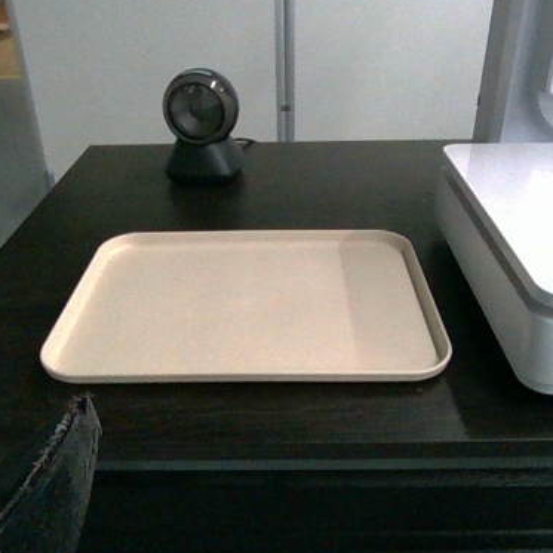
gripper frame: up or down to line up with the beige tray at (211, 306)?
down
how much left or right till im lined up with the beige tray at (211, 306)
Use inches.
2.7in left
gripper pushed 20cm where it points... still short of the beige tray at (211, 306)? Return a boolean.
true
